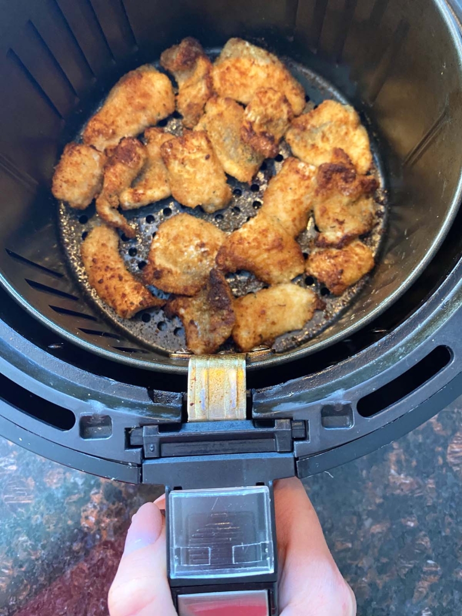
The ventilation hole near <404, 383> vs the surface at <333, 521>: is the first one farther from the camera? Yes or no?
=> No.
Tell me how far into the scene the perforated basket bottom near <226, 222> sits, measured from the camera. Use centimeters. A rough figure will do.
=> I'd estimate 36 centimeters.
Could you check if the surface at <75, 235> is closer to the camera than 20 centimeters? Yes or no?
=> No.
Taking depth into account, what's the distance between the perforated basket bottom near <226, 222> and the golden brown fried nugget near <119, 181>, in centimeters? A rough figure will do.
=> Around 7 centimeters.
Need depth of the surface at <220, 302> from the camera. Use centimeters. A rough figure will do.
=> Estimated at 32 centimeters.
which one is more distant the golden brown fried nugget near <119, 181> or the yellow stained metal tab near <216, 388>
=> That would be the golden brown fried nugget.
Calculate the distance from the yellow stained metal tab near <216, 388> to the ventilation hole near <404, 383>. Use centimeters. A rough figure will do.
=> It's about 8 centimeters.
